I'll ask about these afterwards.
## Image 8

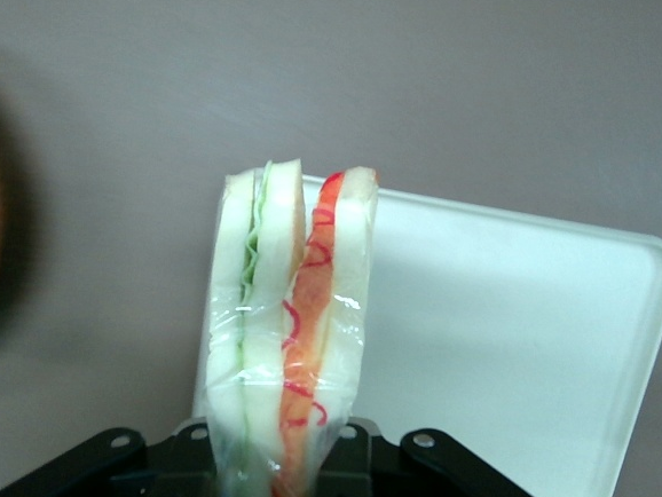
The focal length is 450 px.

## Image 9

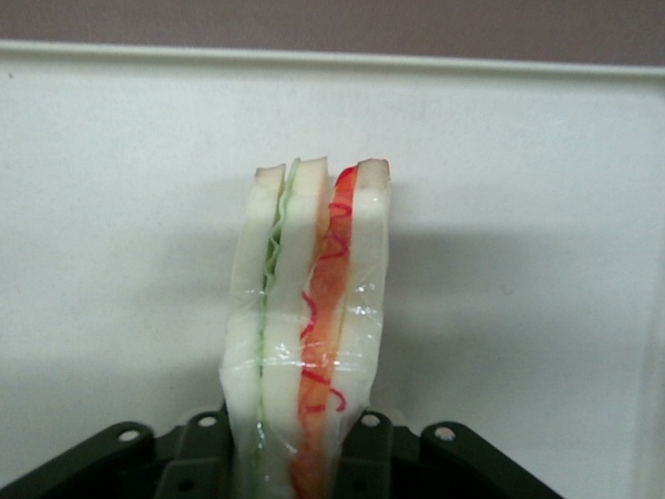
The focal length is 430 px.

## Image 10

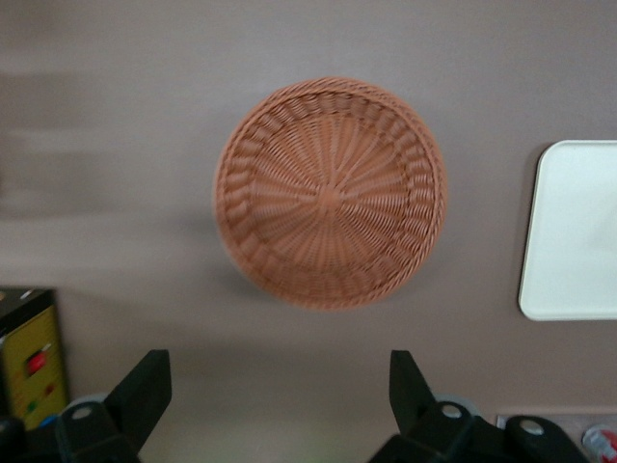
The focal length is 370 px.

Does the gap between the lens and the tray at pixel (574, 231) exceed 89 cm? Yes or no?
No
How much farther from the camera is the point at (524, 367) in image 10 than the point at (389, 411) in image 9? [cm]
37.5 cm
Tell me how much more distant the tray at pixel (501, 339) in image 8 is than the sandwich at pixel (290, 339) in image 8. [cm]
26.5 cm
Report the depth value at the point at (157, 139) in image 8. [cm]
33.8 cm
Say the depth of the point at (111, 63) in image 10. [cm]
47.2 cm
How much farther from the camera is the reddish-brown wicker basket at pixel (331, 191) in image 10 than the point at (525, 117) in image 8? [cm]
15.5 cm
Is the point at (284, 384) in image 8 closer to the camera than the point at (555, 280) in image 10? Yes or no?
Yes
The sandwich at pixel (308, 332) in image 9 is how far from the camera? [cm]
11.6 cm
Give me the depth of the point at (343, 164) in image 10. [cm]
50.0 cm
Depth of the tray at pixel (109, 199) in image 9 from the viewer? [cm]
19.0 cm
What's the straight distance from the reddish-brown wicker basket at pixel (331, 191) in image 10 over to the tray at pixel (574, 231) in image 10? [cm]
36.2 cm
